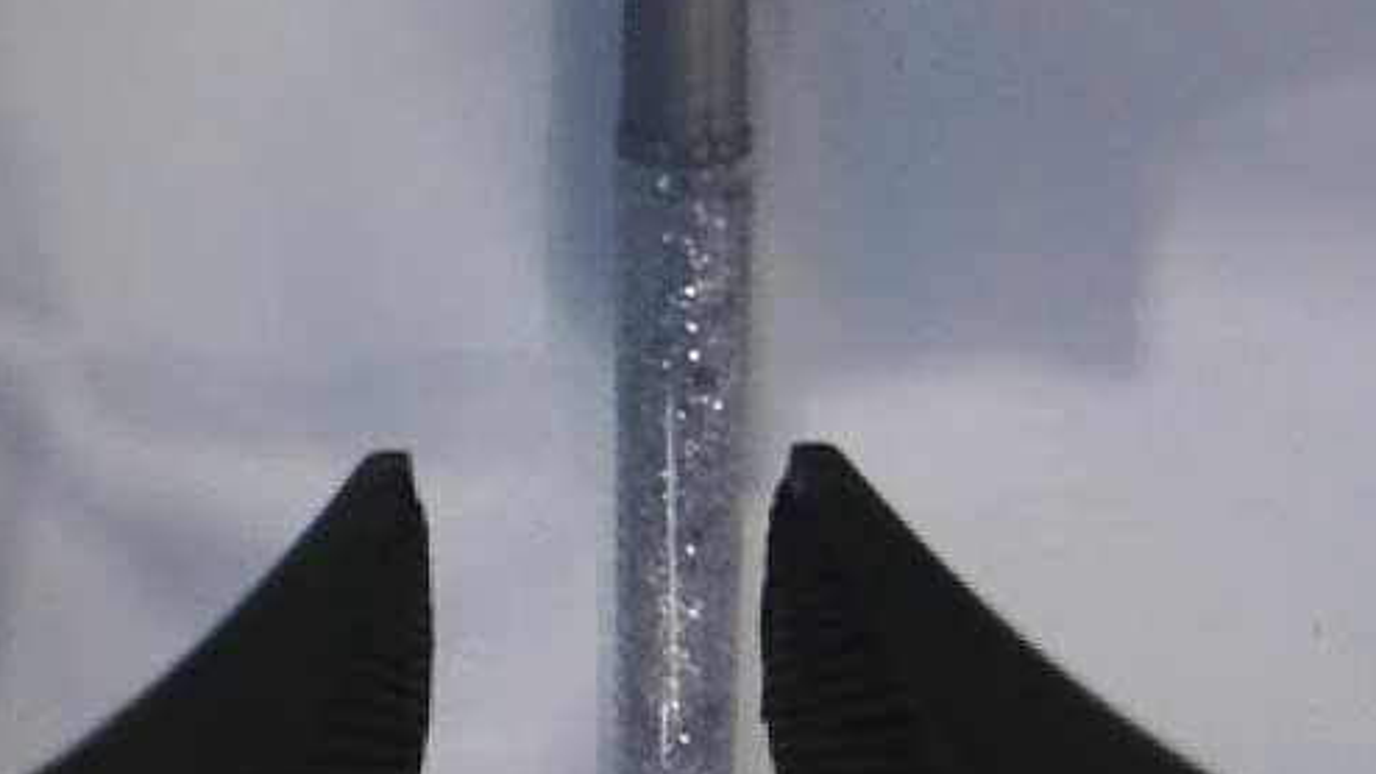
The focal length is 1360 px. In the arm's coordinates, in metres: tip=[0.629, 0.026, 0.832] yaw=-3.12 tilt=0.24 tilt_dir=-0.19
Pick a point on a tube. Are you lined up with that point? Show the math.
Tube: pixel (678, 424)
Going straight down, the gripper lands at: (632, 374)
Error right in the picture ≈ 0.005 m
Error up in the picture ≈ -0.005 m
Picture right, in the arm's axes = (cos(yaw), sin(yaw)) = (cos(-3.12), sin(-3.12)) = (-1.000, -0.022)
Picture up, in the arm's axes = (-sin(yaw), cos(yaw)) = (0.022, -1.000)
Move = error right × picture right + error up × picture up = 0.005 × (-1.000, -0.022) + (-0.005) × (0.022, -1.000) = (-0.005, 0.005) m
Goal = tip + move = (0.629, 0.026) + (-0.005, 0.005) = (0.624, 0.031) m
Distance to move = √((-0.005)² + 0.005²) = 0.007 m
Lined up (within 0.02 m)? 0.007 < 0.02, so yes
